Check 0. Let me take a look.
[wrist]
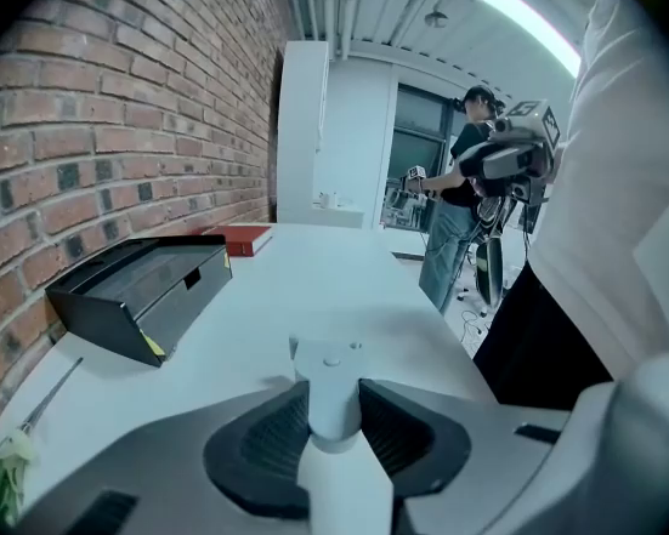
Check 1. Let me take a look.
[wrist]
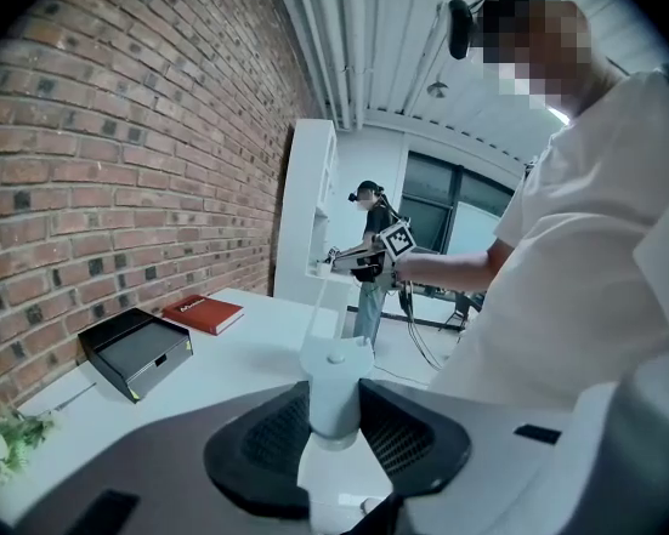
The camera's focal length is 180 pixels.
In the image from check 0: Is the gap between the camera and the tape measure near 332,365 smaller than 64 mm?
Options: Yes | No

No

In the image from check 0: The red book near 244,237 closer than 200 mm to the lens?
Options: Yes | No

No

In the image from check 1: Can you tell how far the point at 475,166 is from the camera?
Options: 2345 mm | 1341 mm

2345 mm

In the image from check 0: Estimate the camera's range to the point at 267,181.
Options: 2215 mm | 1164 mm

1164 mm

